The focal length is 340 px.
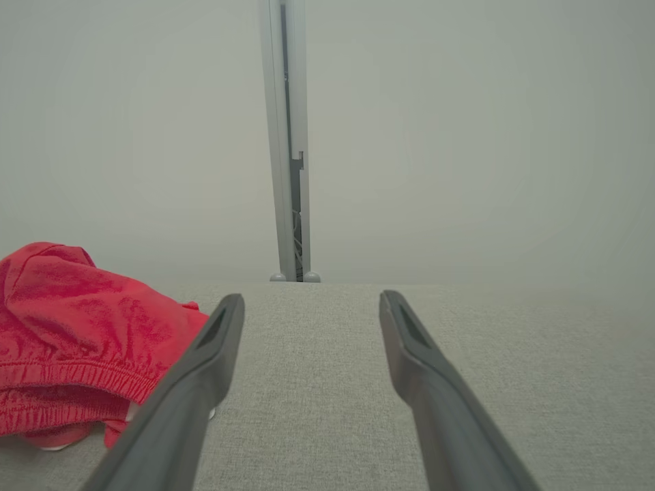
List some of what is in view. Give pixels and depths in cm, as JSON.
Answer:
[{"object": "garment", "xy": [56, 327], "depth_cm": 19.3}]

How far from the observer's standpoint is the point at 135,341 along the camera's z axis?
0.21 meters

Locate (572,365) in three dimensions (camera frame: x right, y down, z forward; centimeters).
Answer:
(21.2, 10.4, 29.1)

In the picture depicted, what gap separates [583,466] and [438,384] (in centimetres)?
21.4

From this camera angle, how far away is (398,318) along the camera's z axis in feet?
0.30

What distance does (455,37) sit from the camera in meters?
0.59

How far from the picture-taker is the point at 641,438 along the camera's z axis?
21.9 cm

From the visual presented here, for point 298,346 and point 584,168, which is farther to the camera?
point 584,168

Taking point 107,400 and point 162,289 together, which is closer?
point 107,400

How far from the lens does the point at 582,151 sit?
64.0cm

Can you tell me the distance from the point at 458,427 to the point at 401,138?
0.64 meters

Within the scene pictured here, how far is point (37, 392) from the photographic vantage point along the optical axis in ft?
0.61

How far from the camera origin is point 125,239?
722 mm

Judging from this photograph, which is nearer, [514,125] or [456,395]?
[456,395]

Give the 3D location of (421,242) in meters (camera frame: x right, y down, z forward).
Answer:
(0.193, -0.006, 0.711)

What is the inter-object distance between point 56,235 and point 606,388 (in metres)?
0.96

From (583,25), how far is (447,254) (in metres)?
0.43

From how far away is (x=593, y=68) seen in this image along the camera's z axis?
594mm
